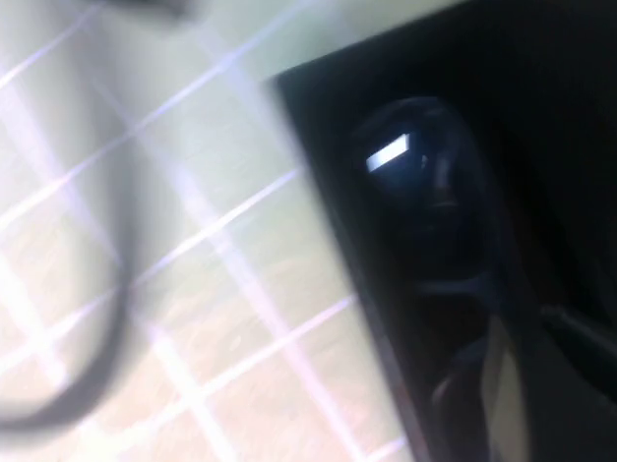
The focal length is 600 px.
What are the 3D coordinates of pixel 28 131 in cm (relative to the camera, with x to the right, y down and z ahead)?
(-10.9, -3.9, 23.5)

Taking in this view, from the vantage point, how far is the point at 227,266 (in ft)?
0.694

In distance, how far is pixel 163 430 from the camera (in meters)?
0.209

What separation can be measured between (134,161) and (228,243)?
0.048m

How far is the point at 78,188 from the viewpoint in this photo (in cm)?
22.6

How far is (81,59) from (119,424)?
137mm

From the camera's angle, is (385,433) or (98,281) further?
(98,281)

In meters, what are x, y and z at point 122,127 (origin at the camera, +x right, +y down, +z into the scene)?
(-0.069, -0.039, 0.225)

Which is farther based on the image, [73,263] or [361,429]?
[73,263]

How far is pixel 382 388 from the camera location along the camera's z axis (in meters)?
0.198

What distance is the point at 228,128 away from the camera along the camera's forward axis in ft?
0.715

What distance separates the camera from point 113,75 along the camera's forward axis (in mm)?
228

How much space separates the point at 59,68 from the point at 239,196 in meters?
0.088

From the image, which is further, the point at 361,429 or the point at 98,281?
the point at 98,281

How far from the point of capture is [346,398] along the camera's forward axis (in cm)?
20.0

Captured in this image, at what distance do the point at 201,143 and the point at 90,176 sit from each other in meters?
0.045

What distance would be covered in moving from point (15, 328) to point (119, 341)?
0.139 ft

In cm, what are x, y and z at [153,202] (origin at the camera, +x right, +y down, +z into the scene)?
(-5.7, -1.0, 21.9)

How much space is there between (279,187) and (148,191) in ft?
0.162

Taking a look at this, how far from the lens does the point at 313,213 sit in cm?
20.9

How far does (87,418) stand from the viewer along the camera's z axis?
215 millimetres
